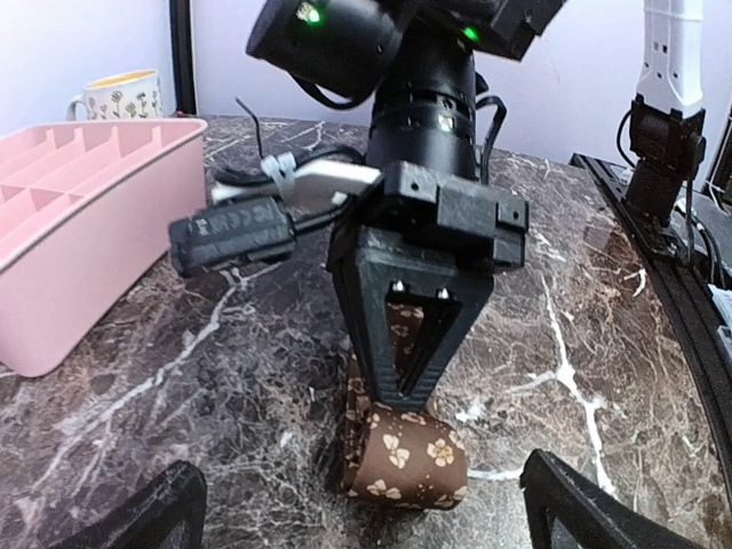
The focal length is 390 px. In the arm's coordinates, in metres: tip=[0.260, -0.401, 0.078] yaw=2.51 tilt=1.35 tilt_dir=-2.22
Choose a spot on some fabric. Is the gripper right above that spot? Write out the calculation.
Fabric: at (405, 456)
Going straight down, the gripper lands at: (354, 546)
Error right in the image ≈ 0.016 m
Error up in the image ≈ 0.022 m
Image right, in the arm's axes = (cos(yaw), sin(yaw)) = (cos(2.51), sin(2.51)) = (-0.807, 0.590)
Image up, in the arm's axes = (-sin(yaw), cos(yaw)) = (-0.590, -0.807)
Move = error right × image right + error up × image up = 0.016 × (-0.807, 0.590) + 0.022 × (-0.590, -0.807) = (-0.026, -0.008) m
New position = tip + move = (0.260, -0.401) + (-0.026, -0.008) = (0.234, -0.409) m
Length of the move = √((-0.026)² + (-0.008)²) = 0.027 m
Lined up (within 0.02 m)? 0.027 ≥ 0.02, so no
